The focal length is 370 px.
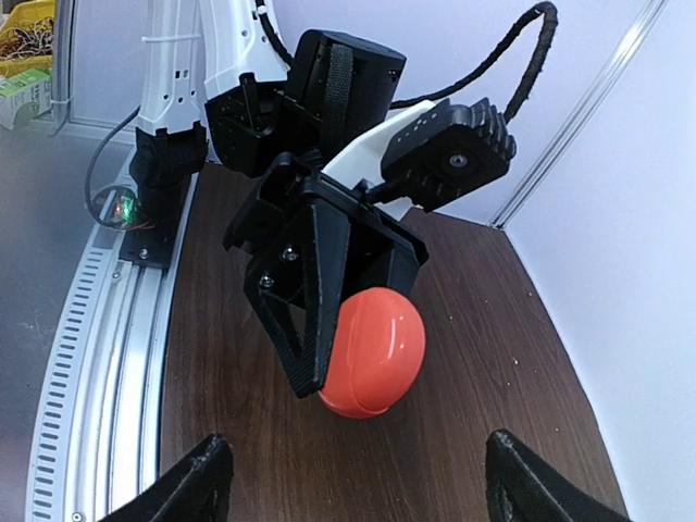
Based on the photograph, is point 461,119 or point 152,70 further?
point 152,70

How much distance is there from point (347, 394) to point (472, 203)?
2.711 ft

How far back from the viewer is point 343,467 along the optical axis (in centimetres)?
34.9

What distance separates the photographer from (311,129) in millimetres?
235

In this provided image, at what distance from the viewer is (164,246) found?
43.3 cm

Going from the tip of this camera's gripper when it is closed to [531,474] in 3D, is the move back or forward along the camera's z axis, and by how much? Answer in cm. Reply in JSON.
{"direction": "back", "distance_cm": 2.7}

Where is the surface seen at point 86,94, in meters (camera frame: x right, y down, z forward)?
(-0.471, -0.290, 0.487)

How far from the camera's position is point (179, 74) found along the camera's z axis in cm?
32.1

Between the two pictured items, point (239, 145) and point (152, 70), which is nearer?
point (239, 145)

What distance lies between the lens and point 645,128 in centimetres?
55.1

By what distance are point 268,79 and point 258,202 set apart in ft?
0.47

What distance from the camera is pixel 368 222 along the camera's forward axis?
0.17 m

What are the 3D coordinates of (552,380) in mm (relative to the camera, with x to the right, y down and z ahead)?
(360, 219, 573)

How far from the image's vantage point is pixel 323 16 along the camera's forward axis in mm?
500

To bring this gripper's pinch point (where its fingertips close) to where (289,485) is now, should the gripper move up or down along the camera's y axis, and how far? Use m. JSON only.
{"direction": "down", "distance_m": 0.170}

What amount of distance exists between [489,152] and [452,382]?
424 mm

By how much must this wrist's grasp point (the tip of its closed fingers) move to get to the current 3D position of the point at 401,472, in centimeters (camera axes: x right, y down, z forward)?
(5.3, 18.7, 27.5)

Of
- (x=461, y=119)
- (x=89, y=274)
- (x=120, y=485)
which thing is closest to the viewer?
(x=461, y=119)

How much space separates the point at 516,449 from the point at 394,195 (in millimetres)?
124

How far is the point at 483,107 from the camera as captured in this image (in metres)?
0.13

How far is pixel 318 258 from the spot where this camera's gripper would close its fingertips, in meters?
0.08

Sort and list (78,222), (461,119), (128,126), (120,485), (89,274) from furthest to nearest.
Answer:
(128,126), (78,222), (89,274), (120,485), (461,119)

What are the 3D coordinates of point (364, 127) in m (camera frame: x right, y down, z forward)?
(0.007, -0.079, 0.214)

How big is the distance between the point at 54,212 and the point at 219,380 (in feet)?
1.09

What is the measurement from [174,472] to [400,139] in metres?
0.14

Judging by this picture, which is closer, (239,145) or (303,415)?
(239,145)

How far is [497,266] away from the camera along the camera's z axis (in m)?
0.74
